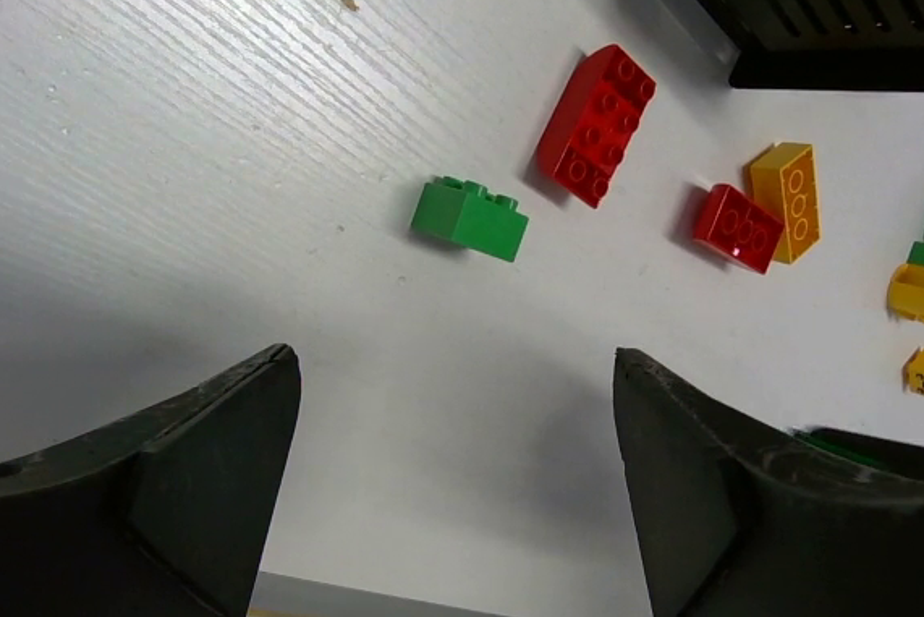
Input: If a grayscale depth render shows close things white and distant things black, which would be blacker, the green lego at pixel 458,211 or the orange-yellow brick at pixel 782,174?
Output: the orange-yellow brick
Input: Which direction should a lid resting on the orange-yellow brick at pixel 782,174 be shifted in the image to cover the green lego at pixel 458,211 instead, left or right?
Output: left
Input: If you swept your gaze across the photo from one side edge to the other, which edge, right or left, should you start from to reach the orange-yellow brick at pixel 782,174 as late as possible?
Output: left
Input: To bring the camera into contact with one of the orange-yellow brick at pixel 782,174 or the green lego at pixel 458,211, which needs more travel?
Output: the orange-yellow brick
